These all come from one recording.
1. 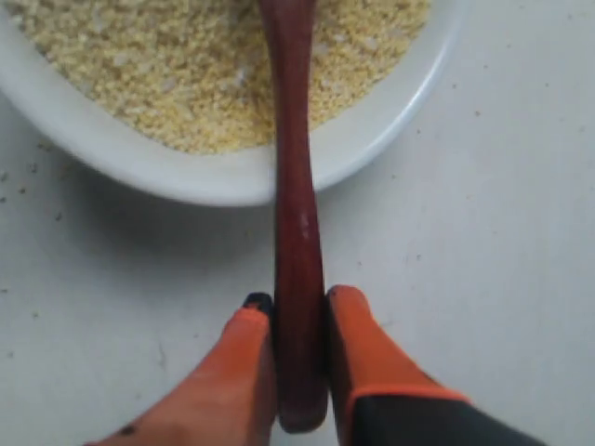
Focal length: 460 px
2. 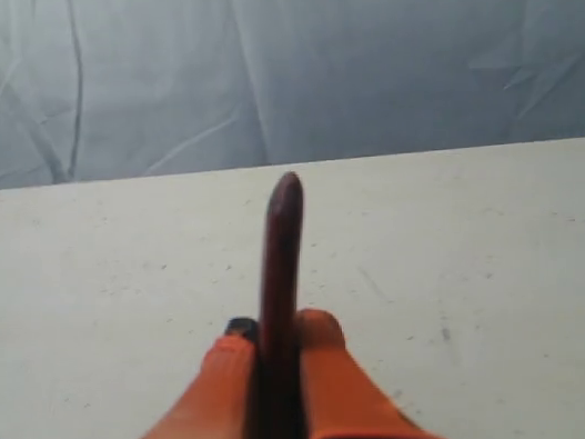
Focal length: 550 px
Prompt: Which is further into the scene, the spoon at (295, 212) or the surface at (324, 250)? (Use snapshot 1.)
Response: The surface at (324, 250)

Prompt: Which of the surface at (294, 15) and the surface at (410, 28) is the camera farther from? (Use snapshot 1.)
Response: The surface at (410, 28)

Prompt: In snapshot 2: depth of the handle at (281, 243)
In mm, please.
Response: 92 millimeters

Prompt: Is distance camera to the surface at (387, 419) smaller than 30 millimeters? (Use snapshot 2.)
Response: No

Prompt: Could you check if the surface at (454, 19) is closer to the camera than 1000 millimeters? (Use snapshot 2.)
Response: Yes

